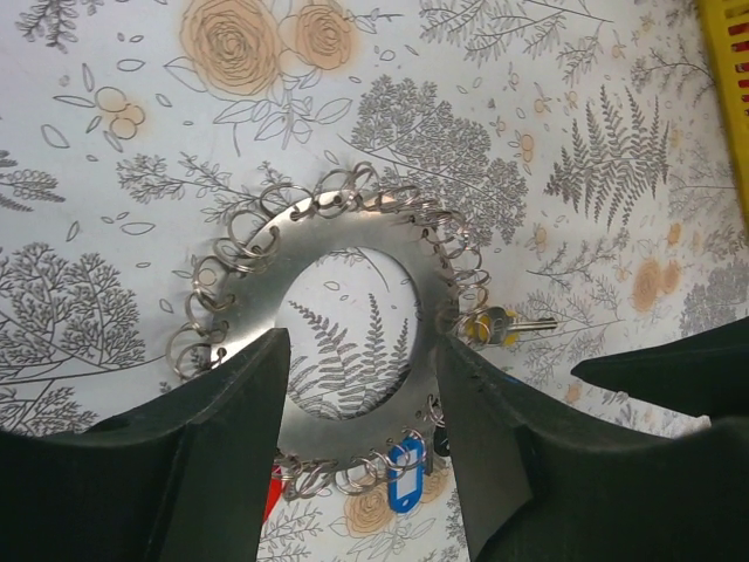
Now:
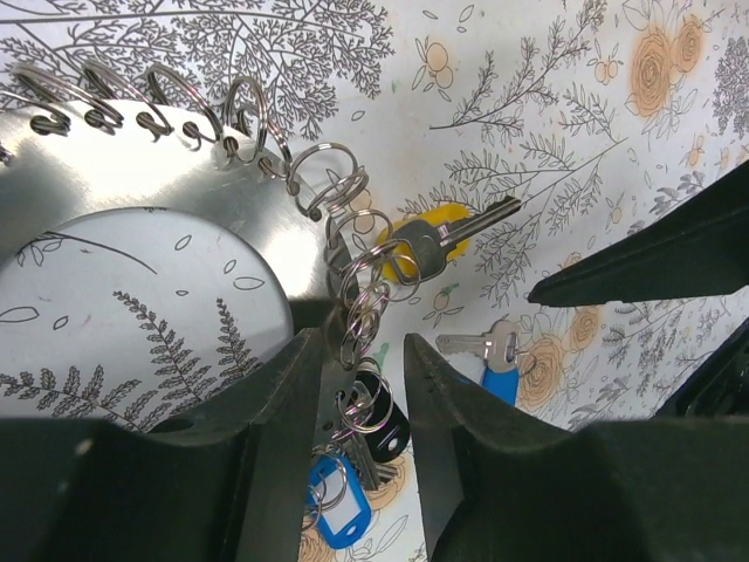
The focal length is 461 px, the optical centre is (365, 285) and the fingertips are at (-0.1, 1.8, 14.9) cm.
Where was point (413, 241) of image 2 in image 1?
[492, 318]
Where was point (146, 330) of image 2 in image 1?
[371, 319]
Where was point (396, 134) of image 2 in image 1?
[510, 267]
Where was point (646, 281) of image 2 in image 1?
[642, 383]
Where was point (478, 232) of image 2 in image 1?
[529, 333]
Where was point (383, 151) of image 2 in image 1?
[502, 273]
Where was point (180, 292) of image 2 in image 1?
[393, 306]
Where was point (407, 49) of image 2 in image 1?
[529, 226]
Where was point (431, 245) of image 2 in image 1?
[501, 325]
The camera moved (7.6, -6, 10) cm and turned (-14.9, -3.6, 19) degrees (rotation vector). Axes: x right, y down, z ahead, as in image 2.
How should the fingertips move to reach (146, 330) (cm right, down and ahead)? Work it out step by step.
In image 1: (371, 319)
Lens distortion: small
Without the rotation = (371, 319) rotated by (14.9, 3.6, -19) degrees = (391, 191)
Shift in x = 391 - 146 = 245 px
Pixels from centre = 391 - 365 = 26 px
Depth = (focal length · move right - pixels from centre · move ahead) / shift = (461 · 7.6 - 26 · 10) / 245 = (3503.6 - 260) / 245 = 3243.6 / 245 = 13.2 cm
Right of the camera = (x - centre x) · depth / focal length = (146 - 365) · 13.2 / 461 = -6.3 cm
Down from the camera = (y - centre y) · depth / focal length = (330 - 285) · 13.2 / 461 = 1.3 cm
Offset = (right, down, depth) - fingertips = (-6.3, 1.3, 13.2) - (-0.1, 1.8, 14.9) = (-6.2, -0.5, -1.7) cm
Would closing now pinch that exact spot? no
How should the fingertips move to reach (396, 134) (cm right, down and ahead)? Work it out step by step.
In image 1: (510, 267)
Lens distortion: small
Without the rotation = (510, 267) rotated by (14.9, 3.6, -19) degrees = (516, 87)
Shift in x = 516 - 396 = 120 px
Pixels from centre = 516 - 365 = 151 px
Depth = (focal length · move right - pixels from centre · move ahead) / shift = (461 · 7.6 - 151 · 10) / 120 = (3503.6 - 1510) / 120 = 1993.6 / 120 = 16.6 cm
Right of the camera = (x - centre x) · depth / focal length = (396 - 365) · 16.6 / 461 = 1.1 cm
Down from the camera = (y - centre y) · depth / focal length = (134 - 285) · 16.6 / 461 = -5.4 cm
Offset = (right, down, depth) - fingertips = (1.1, -5.4, 16.6) - (-0.1, 1.8, 14.9) = (1.2, -7.2, 1.7) cm
Would closing now pinch that exact spot? no
